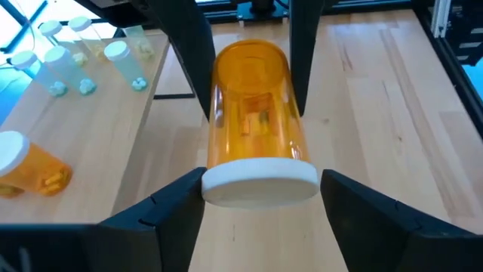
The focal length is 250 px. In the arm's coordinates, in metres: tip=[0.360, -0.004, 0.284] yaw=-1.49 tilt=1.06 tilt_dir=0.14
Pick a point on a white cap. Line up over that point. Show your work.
White cap: at (259, 181)
Spot straight below the gripper: (266, 181)
Offset right in the picture ≈ -0.001 m
Offset up in the picture ≈ -0.014 m
Picture right, in the arm's axes = (cos(yaw), sin(yaw)) = (cos(-1.49), sin(-1.49)) = (0.081, -0.997)
Picture up, in the arm's axes = (-sin(yaw), cos(yaw)) = (0.997, 0.081)
Move = offset right × picture right + offset up × picture up = -0.001 × (0.081, -0.997) + (-0.014) × (0.997, 0.081) = (-0.014, 0.000) m
Target = tip + move = (0.360, -0.004) + (-0.014, 0.000) = (0.346, -0.004) m
Length of the move = √((-0.014)² + 0.000²) = 0.014 m
Lined up to begin with (within 0.02 m)? 0.014 < 0.02, so yes
